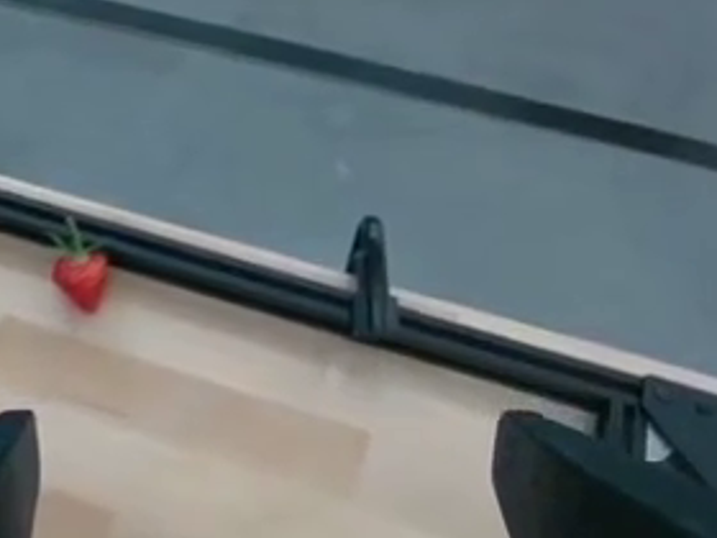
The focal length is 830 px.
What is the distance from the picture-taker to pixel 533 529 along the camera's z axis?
0.101 m

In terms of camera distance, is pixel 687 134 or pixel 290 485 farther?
pixel 687 134

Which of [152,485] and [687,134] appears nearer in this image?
[152,485]

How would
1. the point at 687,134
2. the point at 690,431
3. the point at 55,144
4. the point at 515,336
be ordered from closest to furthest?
the point at 690,431 < the point at 515,336 < the point at 55,144 < the point at 687,134

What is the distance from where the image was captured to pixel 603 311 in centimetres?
165.0

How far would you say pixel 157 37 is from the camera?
6.272 ft

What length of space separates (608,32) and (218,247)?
1.865 meters

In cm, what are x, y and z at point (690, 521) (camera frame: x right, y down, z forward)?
(2.9, 2.3, 7.9)

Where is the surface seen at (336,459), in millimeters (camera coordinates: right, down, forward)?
(-13, 103, 449)

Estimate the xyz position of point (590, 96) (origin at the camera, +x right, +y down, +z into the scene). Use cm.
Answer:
(50.6, -38.6, 200.4)

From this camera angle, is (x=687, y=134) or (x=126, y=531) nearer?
(x=126, y=531)

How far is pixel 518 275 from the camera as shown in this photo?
65.71 inches

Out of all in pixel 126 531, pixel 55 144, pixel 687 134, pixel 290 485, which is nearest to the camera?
pixel 126 531

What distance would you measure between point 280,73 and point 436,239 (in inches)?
21.53

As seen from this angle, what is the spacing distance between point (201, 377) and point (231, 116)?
1.404 metres

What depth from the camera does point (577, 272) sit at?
1.696m

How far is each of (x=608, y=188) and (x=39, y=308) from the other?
155.1cm

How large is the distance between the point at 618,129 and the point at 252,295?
1.621m

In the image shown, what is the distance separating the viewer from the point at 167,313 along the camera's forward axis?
0.482 m

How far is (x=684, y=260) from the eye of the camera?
1755mm

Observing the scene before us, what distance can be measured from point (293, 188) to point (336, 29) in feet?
1.693

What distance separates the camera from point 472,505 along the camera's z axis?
1.468 feet

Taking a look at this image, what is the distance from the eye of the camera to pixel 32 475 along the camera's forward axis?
0.096m
